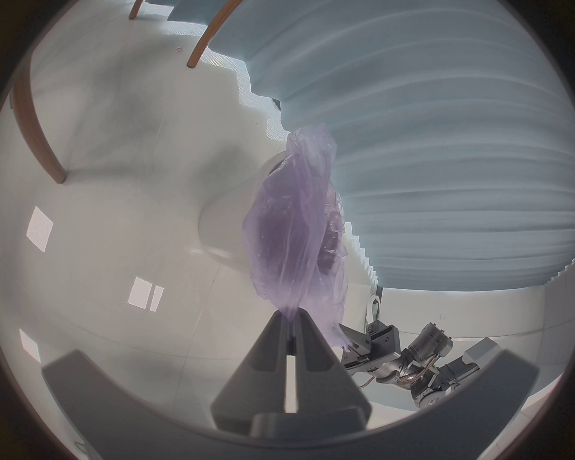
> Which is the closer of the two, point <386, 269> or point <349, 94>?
point <349, 94>
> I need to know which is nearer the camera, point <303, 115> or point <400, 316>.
point <303, 115>
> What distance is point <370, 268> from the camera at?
151.2 centimeters
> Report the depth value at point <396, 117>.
37.4 centimeters
